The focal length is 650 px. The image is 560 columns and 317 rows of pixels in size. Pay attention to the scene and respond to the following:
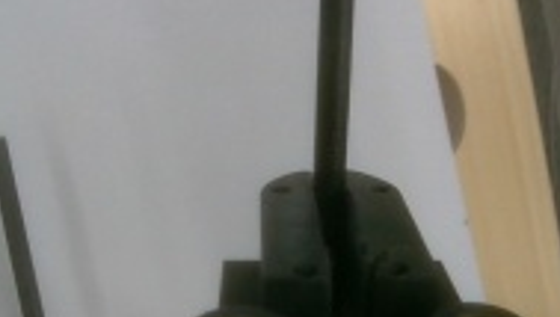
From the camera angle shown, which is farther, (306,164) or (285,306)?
(306,164)

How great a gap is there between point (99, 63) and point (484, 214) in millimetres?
214

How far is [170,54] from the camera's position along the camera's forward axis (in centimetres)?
21.7

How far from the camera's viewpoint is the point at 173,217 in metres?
0.22

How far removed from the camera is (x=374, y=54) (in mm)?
272

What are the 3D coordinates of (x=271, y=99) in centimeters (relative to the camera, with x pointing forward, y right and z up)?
(24.1, -0.3, 2.2)

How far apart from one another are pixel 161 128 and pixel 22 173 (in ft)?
0.16

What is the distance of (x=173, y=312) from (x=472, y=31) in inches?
8.27

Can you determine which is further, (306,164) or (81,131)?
(306,164)

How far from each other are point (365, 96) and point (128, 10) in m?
0.11

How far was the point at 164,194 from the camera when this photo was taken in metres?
0.22

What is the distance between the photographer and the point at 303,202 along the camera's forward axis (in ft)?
0.32

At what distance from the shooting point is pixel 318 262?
0.264 ft

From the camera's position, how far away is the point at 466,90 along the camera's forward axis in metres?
0.32

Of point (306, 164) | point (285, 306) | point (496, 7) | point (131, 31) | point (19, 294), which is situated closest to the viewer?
point (285, 306)

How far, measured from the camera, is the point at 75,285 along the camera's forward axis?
19.7 centimetres

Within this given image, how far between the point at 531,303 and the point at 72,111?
0.912ft

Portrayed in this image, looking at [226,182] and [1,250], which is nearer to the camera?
[1,250]

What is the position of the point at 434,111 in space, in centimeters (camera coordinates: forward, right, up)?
(29.2, 6.9, 2.1)

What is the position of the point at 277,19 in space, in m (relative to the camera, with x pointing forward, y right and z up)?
(0.244, -0.001, 0.052)

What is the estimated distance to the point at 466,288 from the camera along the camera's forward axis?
300 mm

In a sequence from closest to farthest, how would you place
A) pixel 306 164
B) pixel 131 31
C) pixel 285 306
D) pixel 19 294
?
1. pixel 285 306
2. pixel 19 294
3. pixel 131 31
4. pixel 306 164

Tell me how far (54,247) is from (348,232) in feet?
0.43
